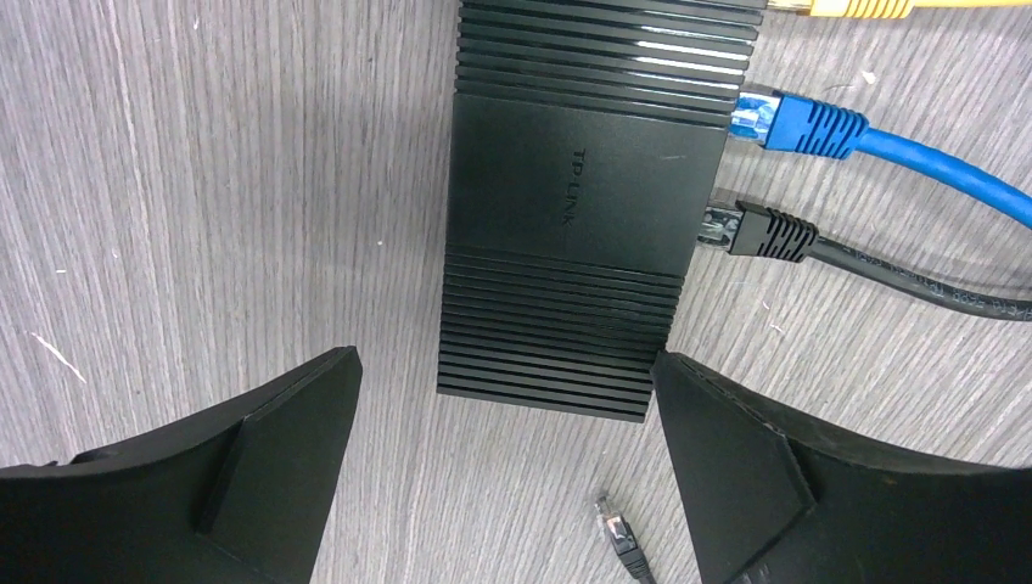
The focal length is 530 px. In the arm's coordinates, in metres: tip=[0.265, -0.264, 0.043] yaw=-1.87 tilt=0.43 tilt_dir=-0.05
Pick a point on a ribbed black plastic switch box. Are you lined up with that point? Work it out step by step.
Ribbed black plastic switch box: at (600, 79)
Spot straight below the gripper: (506, 349)
Error right in the picture ~ 0.022 m
Error up in the picture ~ 0.074 m
Picture right, in the arm's axes = (cos(yaw), sin(yaw)) = (cos(-1.87), sin(-1.87)) = (-0.295, -0.956)
Picture up, in the arm's axes = (-sin(yaw), cos(yaw)) = (0.956, -0.295)
Move = error right * picture right + error up * picture up = 0.022 * (-0.295, -0.956) + 0.074 * (0.956, -0.295) = (0.064, -0.043) m
New position = tip + move = (0.265, -0.264) + (0.064, -0.043) = (0.329, -0.307) m
Length of the move = sqrt(0.064**2 + (-0.043)**2) = 0.077 m
Lined up (within 0.02 m)? 0.077 >= 0.02, so no
